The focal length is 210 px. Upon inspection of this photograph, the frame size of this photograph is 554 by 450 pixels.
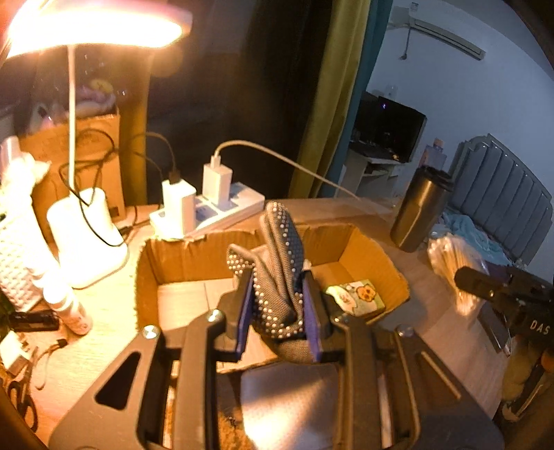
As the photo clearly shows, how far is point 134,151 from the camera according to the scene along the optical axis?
306 mm

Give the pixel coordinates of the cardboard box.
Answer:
(180,256)

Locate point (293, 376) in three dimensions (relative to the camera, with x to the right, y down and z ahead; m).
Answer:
(0.017, 0.144, 0.163)

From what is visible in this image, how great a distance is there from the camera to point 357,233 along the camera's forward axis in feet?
0.89

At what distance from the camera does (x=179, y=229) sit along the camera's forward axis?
250mm

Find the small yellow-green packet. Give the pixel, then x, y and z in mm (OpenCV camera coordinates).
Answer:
[357, 296], at (93, 83, 220)

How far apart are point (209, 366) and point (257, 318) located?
0.170 feet

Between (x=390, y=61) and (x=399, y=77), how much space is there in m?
0.18

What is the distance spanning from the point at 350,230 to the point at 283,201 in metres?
0.18

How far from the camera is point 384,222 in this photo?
1.461 feet

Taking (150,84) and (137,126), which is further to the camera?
(137,126)

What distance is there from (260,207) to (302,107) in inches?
24.73

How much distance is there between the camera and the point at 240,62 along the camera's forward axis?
0.57 meters

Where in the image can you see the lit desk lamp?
(87, 239)

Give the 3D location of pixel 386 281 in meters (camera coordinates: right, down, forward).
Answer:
(0.135, 0.070, 0.227)

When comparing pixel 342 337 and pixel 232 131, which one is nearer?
pixel 342 337

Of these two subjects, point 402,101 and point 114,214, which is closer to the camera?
point 114,214

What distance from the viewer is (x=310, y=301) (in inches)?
3.49

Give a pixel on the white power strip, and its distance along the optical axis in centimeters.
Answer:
[222, 215], 30.5 centimeters

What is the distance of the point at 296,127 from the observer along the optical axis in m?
0.84

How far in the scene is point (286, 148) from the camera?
2.978ft
